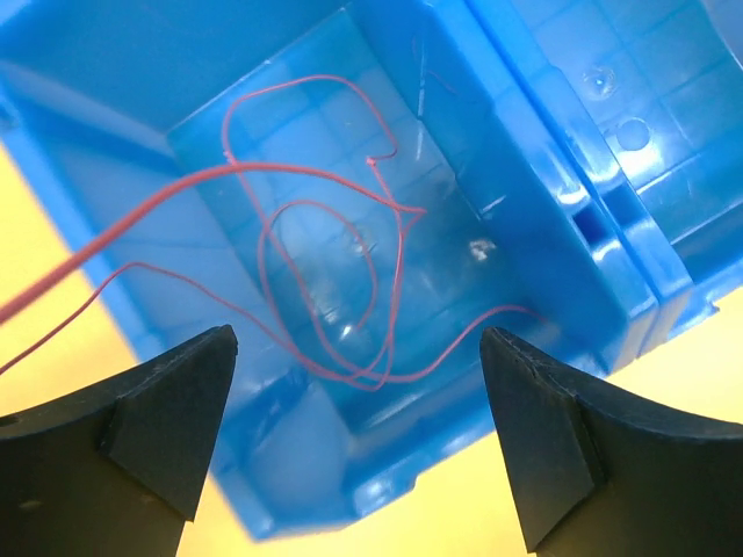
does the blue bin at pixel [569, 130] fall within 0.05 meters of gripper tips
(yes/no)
no
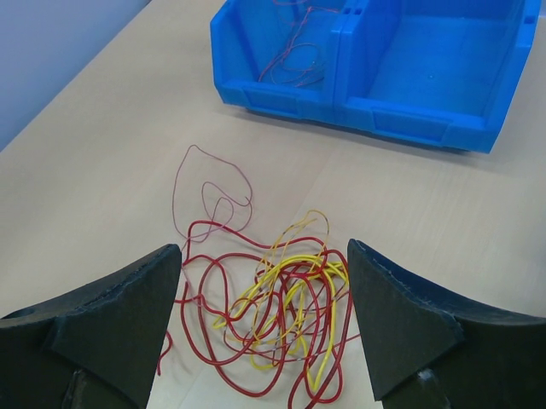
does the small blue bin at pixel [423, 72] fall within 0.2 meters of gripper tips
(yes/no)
no
